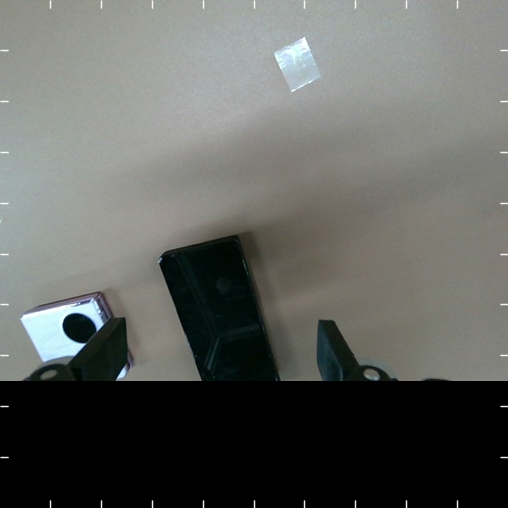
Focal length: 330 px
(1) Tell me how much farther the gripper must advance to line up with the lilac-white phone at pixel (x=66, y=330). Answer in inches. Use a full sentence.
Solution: The fingertips would come level with the lilac-white phone at pixel (x=66, y=330) after a forward move of 4.7 in.
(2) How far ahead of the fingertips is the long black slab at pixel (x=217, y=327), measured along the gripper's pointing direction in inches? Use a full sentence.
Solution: Counting only the direction the gripper points, the long black slab at pixel (x=217, y=327) is ahead of the jaw tips by 4.6 in.
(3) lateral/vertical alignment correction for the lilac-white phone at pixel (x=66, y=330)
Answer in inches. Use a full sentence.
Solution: To face the lilac-white phone at pixel (x=66, y=330) head-on, the hand should translate 5.9 in to the left and 2.5 in down.
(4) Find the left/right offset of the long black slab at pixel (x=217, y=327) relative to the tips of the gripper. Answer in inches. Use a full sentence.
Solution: The horizontal offset in the image from the tool tip to the long black slab at pixel (x=217, y=327) is 0.5 in to the left.
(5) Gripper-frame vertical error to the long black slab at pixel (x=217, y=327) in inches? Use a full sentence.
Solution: In the gripper frame, the vertical correction needed to align with the long black slab at pixel (x=217, y=327) is 2.2 in down.
